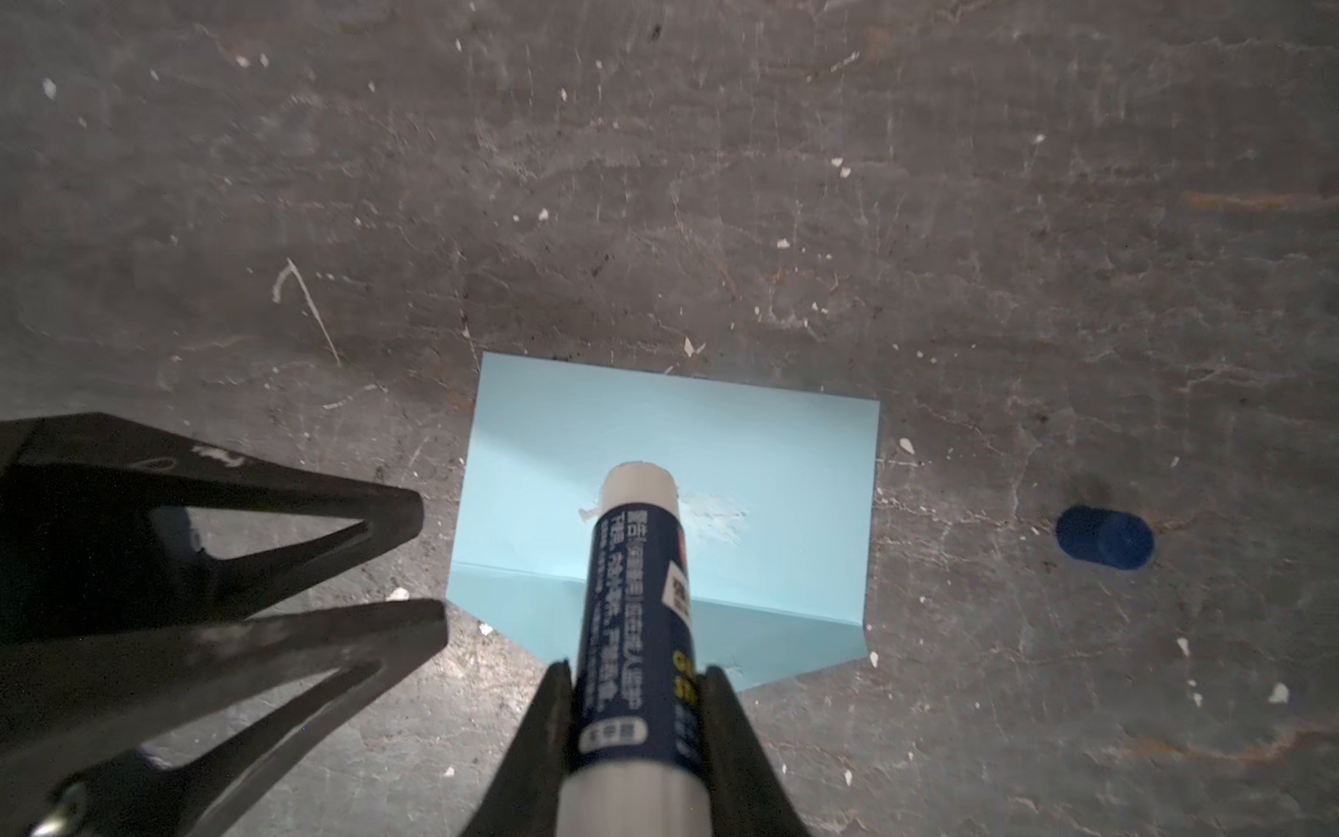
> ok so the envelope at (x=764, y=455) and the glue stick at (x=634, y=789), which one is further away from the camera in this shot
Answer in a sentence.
Of the envelope at (x=764, y=455) and the glue stick at (x=634, y=789), the more remote from the camera is the envelope.
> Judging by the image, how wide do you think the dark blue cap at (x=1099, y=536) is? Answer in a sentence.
The width of the dark blue cap at (x=1099, y=536) is 2.4 centimeters.
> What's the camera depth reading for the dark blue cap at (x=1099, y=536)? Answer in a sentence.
From where the picture was taken, the dark blue cap at (x=1099, y=536) is about 21.9 centimeters away.
